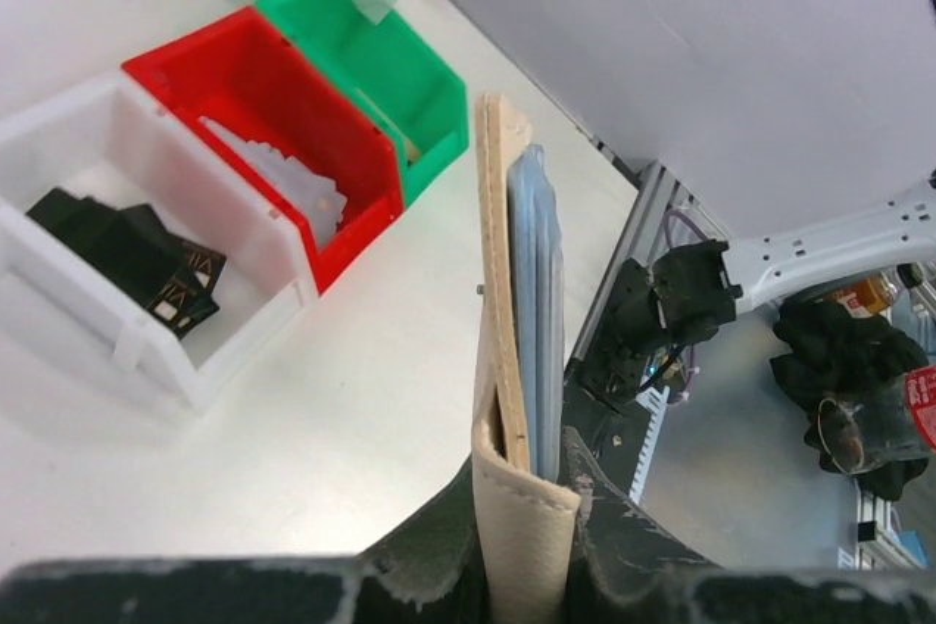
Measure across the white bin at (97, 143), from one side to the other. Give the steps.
Real size ~ 13.0 cm
Opposite edges: (55, 301), (199, 140)
Size in pixels = sqrt((199 - 55)**2 + (301 - 140)**2) = 216 px
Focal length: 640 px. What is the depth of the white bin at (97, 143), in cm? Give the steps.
Distance = focal length * real size / size in pixels = 640 * 13.0 / 216 = 38.5 cm
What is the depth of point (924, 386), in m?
0.744
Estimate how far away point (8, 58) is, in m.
0.424
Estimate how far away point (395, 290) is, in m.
0.549
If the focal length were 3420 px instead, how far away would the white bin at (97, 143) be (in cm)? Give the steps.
Distance = focal length * real size / size in pixels = 3420 * 13.0 / 216 = 205.8 cm
